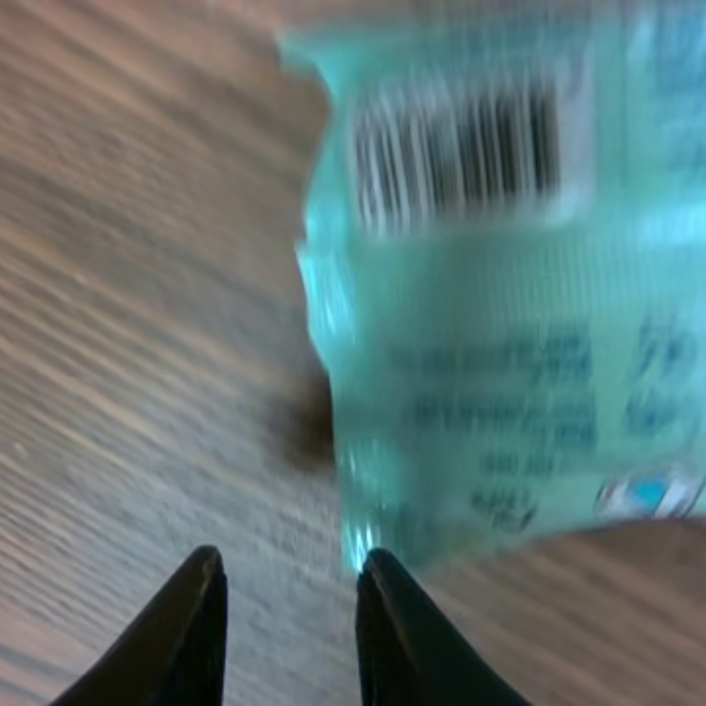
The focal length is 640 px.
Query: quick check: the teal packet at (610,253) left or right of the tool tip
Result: Right
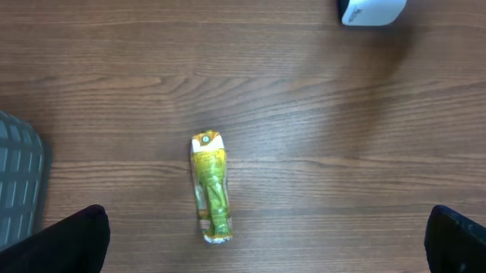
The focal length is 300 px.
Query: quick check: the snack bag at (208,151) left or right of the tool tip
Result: Left
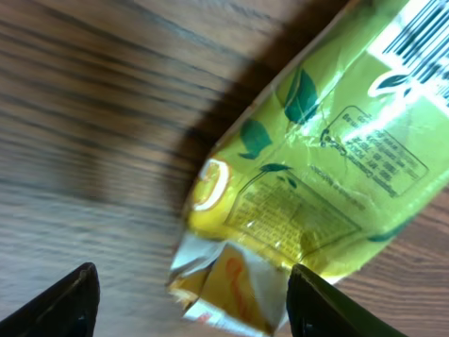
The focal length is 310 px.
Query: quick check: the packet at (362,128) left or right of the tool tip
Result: Right
